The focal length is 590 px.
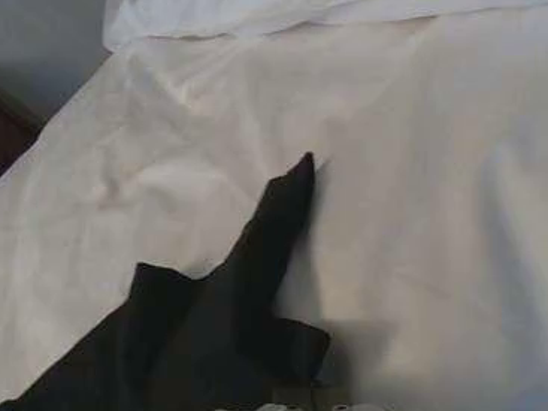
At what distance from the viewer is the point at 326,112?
38.9 centimetres

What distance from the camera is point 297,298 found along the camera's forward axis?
0.962ft

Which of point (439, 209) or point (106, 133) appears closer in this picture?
point (439, 209)

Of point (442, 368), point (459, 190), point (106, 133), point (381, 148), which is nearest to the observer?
point (442, 368)

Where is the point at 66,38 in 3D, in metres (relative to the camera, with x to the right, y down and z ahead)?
(-1.091, -0.875, 3.170)

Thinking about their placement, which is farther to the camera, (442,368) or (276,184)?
(276,184)

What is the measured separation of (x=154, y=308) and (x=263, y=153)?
0.447 ft

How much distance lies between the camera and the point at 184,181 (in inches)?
19.81

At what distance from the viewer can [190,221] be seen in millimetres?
451

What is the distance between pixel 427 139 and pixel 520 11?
0.08 m

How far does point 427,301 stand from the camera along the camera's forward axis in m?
0.23

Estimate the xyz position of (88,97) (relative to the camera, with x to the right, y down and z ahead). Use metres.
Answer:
(-0.370, -0.213, 1.196)

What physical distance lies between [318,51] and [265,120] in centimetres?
6.7

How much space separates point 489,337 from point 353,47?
270mm

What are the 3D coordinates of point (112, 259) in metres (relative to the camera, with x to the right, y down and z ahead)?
(-0.140, 0.047, 0.506)

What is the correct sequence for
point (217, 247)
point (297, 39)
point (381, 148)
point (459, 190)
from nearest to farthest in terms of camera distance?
point (459, 190), point (381, 148), point (217, 247), point (297, 39)

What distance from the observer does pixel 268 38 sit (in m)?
0.56

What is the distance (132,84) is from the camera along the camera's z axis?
0.86m

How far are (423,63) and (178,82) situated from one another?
0.43 m

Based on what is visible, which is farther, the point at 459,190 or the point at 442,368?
the point at 459,190

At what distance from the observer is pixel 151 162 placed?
0.59 meters

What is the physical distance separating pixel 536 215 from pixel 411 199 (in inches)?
2.55

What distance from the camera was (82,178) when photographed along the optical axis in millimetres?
697
